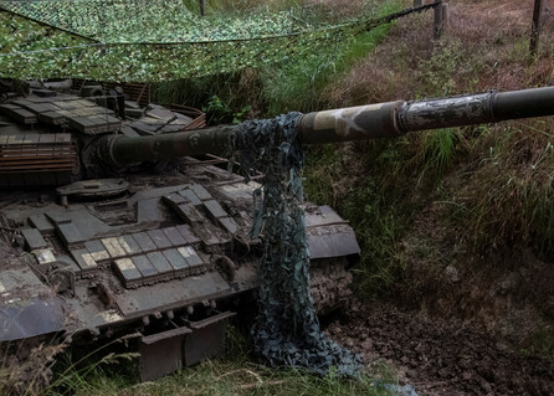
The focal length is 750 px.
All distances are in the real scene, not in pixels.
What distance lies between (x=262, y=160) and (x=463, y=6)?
227 inches

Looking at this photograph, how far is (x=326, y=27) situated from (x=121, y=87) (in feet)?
7.41

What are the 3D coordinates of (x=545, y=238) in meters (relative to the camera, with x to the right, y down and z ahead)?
(2.26, 0.35, 6.47)

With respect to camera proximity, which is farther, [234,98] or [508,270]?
[234,98]

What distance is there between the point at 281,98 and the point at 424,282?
10.9 ft

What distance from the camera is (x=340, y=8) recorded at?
10917 mm

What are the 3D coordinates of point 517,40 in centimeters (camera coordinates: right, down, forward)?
(265, -174, 859)

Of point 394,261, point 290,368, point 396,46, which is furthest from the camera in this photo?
point 396,46

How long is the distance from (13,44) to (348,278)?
3.40m

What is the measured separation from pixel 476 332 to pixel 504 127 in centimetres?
196

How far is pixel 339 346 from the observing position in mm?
6098

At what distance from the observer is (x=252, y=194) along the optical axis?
6.53 meters

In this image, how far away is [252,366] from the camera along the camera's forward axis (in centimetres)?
588

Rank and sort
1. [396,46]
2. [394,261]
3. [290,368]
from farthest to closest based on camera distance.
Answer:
[396,46]
[394,261]
[290,368]

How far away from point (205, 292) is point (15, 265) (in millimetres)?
1432

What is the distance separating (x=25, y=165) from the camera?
20.3ft

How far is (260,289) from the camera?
591 centimetres

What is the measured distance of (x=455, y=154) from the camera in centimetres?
746

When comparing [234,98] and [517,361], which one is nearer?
[517,361]

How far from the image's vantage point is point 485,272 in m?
6.76

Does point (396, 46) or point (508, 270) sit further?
point (396, 46)

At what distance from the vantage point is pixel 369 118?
4723 millimetres

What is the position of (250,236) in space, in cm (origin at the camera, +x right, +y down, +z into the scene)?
(-22, 32, 621)
